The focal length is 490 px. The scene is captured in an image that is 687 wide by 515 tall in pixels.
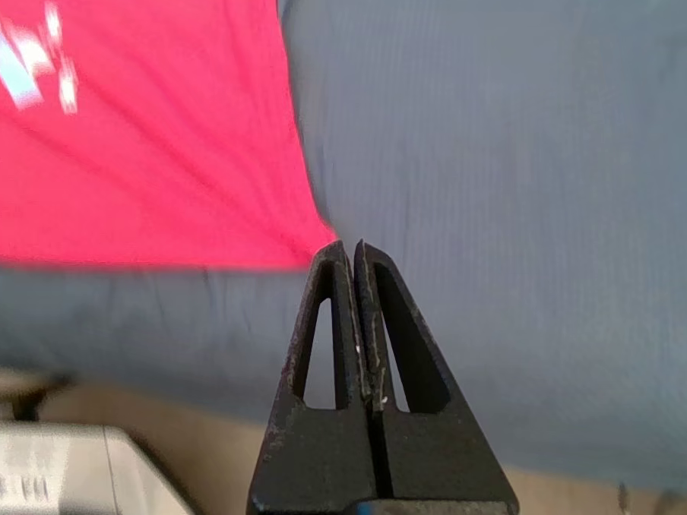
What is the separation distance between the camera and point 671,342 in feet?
1.321

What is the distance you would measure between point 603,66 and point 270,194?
0.324 metres

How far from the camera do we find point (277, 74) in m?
0.402

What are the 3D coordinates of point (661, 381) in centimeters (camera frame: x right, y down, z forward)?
(25.0, 9.8, 40.0)

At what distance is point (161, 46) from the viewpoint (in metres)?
0.384

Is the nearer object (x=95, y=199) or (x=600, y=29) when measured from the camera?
(x=95, y=199)

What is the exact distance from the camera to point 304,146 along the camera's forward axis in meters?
0.394

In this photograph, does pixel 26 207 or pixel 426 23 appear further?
pixel 426 23

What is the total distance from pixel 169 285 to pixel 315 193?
136mm

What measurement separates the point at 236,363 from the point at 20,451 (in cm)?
42.4

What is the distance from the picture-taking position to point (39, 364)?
1.363 feet

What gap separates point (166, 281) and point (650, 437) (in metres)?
0.407

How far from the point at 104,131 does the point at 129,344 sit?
0.174 meters

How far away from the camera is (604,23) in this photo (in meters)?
0.463

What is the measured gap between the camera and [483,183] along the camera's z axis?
1.352ft

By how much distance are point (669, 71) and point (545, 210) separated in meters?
0.187

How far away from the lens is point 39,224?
1.176 feet

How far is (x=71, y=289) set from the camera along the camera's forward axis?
0.375 metres

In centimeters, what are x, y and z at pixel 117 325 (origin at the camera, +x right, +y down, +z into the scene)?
(-18.7, 5.6, 39.0)

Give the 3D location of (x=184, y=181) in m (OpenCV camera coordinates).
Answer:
(-0.123, -0.058, 0.370)

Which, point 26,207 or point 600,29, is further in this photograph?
point 600,29
